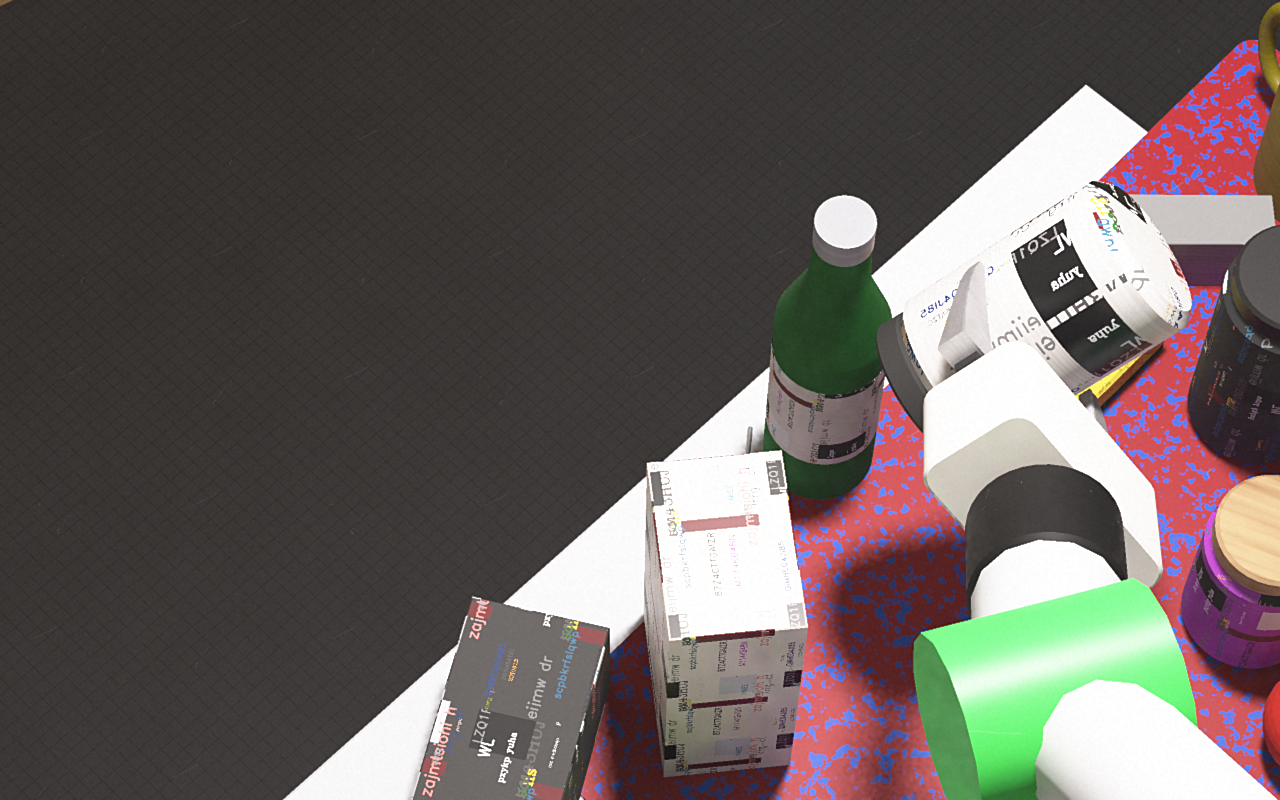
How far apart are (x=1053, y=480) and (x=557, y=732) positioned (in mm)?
347

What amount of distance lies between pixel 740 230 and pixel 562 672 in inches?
52.52

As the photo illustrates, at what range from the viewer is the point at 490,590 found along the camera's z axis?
8.911 feet

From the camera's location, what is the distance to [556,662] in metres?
1.60

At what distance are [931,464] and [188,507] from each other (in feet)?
4.87

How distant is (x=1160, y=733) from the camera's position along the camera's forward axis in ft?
3.94

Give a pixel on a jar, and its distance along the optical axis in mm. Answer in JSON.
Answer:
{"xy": [1053, 297], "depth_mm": 1471}

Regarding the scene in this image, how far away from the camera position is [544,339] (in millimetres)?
2837

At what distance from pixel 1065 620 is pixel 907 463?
1.639ft

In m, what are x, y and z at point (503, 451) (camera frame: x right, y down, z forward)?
(-0.118, 0.045, 2.781)

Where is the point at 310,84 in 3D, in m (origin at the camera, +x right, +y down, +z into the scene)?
(-0.304, -0.291, 2.967)

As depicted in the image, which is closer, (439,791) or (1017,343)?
(1017,343)

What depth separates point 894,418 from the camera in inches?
69.09

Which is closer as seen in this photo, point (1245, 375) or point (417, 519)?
point (1245, 375)

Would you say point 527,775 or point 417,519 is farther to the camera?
point 417,519

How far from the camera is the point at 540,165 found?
2926 millimetres

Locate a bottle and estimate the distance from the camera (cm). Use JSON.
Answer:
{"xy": [828, 358], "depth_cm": 160.4}

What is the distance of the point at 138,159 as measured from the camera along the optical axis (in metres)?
2.92

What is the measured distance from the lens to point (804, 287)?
1.59m
